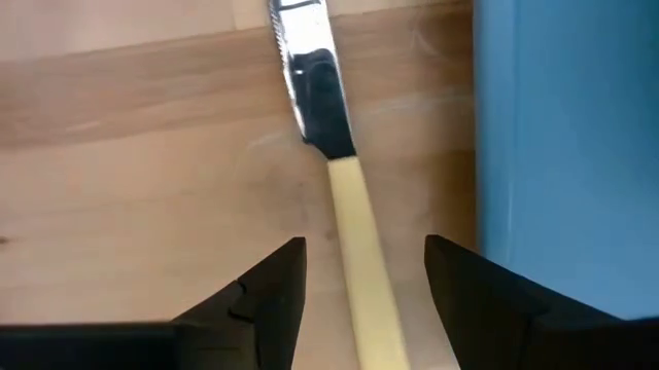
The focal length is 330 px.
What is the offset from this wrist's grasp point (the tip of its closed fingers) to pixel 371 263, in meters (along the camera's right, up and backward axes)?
(0.004, -0.008, -0.012)

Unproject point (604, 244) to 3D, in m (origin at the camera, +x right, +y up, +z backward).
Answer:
(0.108, -0.022, -0.130)

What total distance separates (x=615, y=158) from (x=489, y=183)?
55mm

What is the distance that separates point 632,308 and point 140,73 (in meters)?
0.211

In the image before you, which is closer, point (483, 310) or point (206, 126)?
point (483, 310)

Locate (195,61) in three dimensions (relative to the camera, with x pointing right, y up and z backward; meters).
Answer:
(-0.043, 0.040, -0.103)

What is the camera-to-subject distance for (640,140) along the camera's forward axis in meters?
0.118

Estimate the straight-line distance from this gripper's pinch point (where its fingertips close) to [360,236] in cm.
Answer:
0.9

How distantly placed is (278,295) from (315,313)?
0.223ft

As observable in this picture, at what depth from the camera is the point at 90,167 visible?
11.1 centimetres

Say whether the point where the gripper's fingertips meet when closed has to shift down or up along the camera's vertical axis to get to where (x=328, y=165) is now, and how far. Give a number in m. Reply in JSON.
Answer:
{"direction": "up", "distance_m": 0.027}

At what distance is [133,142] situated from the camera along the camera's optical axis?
0.359 feet

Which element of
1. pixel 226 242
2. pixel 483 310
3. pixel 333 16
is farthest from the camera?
pixel 226 242

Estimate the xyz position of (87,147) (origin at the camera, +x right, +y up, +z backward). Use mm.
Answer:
(-81, 14, -109)

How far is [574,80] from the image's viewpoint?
0.110 metres

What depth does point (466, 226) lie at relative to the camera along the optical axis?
4.90 inches

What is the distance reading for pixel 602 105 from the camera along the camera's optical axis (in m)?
0.113

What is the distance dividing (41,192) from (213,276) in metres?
0.065

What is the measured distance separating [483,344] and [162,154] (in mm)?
108

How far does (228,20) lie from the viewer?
0.100m

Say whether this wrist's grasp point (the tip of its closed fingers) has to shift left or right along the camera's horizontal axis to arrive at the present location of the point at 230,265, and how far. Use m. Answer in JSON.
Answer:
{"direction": "left", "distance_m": 0.049}

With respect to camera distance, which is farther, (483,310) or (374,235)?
(374,235)

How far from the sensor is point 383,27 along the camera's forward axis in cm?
10.2

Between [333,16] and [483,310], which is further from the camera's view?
[333,16]

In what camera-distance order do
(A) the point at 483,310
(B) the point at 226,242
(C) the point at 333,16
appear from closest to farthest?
(A) the point at 483,310
(C) the point at 333,16
(B) the point at 226,242

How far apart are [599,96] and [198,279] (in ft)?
0.516

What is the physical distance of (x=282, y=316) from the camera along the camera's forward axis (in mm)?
76
